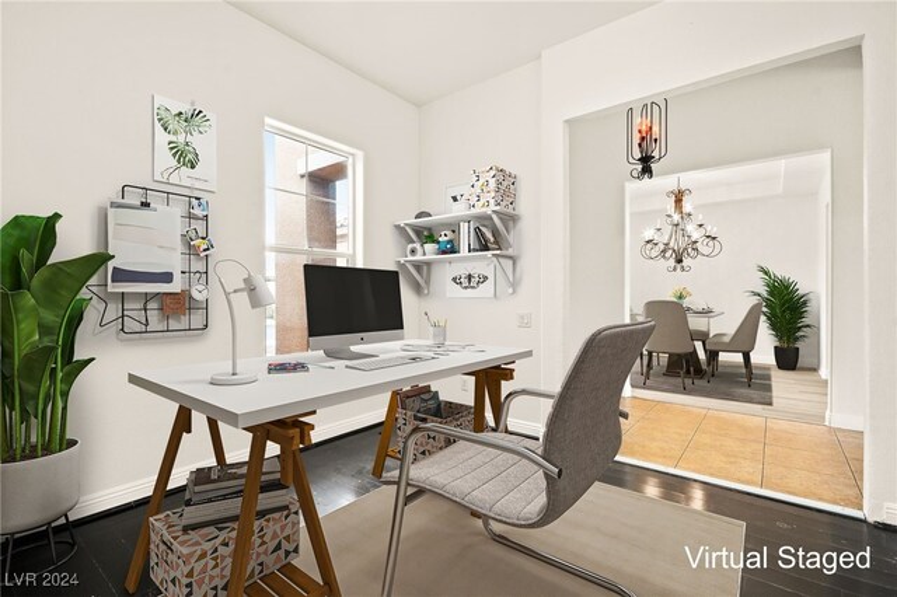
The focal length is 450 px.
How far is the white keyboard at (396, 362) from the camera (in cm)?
179.9
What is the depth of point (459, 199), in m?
3.604
